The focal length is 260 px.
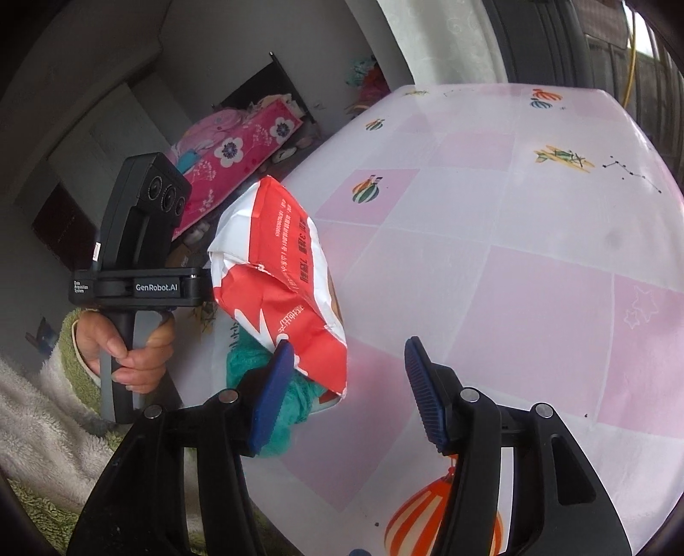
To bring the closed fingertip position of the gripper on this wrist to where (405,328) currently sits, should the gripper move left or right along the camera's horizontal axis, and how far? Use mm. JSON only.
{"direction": "right", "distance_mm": 37}

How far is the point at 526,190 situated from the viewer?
19.8 centimetres

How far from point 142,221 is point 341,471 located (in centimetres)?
19.9

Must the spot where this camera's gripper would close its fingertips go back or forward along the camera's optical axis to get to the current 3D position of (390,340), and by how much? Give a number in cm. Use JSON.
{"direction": "forward", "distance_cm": 4.4}

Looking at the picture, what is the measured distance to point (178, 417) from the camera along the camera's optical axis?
62 mm

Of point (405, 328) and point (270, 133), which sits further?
point (270, 133)

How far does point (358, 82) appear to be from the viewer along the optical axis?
1191 mm

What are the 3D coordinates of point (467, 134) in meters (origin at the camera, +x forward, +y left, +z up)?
(0.300, -0.165, 0.206)

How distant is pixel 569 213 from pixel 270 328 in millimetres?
242

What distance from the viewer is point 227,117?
2.035 metres

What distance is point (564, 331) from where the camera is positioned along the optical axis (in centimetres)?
11.9

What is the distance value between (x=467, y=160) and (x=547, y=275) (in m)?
0.179

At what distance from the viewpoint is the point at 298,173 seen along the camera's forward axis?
0.424 meters

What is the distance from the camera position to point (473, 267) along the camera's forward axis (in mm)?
178

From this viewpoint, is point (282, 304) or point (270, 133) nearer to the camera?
point (282, 304)

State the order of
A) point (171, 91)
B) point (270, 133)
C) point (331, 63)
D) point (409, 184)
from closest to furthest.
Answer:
point (409, 184)
point (331, 63)
point (270, 133)
point (171, 91)

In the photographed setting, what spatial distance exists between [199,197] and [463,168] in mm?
1948

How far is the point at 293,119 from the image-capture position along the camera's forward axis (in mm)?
2016

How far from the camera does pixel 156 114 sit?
8.659 feet

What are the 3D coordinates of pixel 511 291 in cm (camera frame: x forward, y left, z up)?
(15.3, -10.9, -0.7)

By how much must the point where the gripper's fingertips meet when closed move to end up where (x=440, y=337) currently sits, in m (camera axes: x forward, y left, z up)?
(0.029, -0.057, 0.001)

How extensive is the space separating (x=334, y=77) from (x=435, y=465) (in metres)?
2.219

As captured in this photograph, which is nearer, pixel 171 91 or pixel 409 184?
pixel 409 184

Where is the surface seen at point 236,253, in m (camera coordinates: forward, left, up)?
(0.099, 0.046, 0.011)

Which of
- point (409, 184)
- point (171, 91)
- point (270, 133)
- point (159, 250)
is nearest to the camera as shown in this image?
point (159, 250)

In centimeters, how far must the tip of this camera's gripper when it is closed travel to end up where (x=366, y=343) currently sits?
5.1

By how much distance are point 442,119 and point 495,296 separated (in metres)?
0.348
